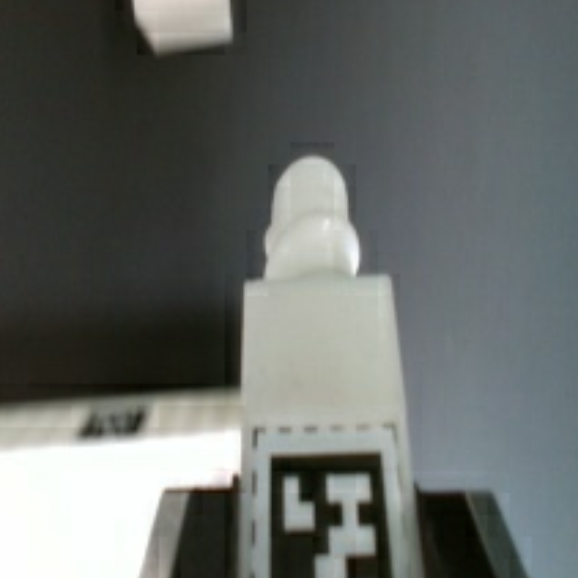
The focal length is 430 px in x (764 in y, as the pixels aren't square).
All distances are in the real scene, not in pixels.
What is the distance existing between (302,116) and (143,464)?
0.323ft

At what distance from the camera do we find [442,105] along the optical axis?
180mm

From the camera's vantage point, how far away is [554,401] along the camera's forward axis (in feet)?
0.626

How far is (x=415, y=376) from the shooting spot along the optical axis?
18.5cm

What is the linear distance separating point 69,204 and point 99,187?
12mm

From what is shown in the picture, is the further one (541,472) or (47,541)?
(541,472)

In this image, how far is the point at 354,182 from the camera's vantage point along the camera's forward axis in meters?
0.179

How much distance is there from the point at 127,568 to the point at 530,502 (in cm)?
17.4

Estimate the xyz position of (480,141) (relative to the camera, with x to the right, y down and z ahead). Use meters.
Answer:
(0.081, -0.035, 0.182)

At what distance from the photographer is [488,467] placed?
190 millimetres

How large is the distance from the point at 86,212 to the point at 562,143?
0.198m

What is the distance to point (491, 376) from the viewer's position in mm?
188

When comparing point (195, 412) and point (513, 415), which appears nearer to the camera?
point (195, 412)

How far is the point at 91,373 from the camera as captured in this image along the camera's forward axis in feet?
0.570

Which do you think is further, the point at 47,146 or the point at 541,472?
the point at 541,472

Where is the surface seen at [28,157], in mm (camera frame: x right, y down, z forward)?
(-100, -28, 168)

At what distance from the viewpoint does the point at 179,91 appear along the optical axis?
0.562ft

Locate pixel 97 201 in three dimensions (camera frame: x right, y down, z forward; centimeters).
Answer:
(-7.5, -1.9, 17.1)

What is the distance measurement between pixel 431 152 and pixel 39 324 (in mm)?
162

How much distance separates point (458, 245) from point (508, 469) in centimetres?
6.1

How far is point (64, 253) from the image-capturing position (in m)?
0.170
